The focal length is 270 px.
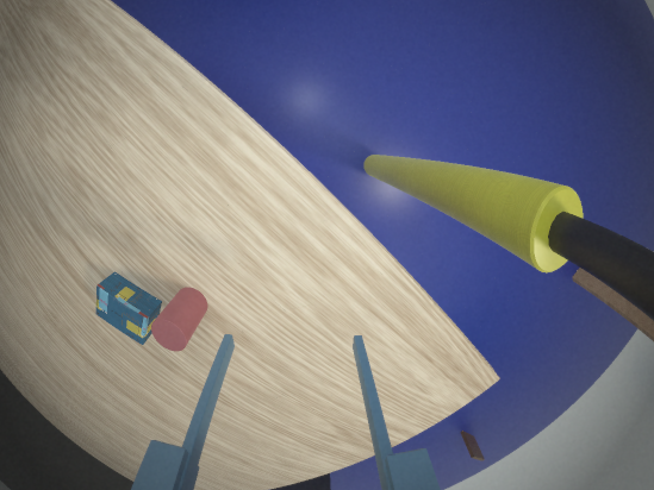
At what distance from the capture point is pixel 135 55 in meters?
0.141

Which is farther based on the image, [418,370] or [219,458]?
[219,458]

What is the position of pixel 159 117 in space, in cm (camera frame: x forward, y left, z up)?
(16.3, 13.1, 10.0)

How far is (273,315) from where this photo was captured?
22.7 cm

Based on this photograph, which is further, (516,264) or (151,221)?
(516,264)

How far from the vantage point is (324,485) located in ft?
5.564

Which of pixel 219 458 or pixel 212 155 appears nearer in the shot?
pixel 212 155

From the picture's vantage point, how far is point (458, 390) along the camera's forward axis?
0.931 ft

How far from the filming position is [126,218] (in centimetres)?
18.9

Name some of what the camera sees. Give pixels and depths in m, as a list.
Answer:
- cylinder (180, 319): 0.175 m
- box (126, 307): 0.184 m

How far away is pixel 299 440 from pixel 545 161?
5.098 ft

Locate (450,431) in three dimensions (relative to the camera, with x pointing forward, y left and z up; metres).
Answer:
(1.784, -1.102, -1.650)

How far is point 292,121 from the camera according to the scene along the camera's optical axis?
0.947 meters

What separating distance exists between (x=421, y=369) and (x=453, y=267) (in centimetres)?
106.5

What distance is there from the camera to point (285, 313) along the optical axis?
226mm

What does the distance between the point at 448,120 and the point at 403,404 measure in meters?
1.074

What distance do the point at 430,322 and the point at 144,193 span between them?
284mm

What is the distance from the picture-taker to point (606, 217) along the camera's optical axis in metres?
1.154
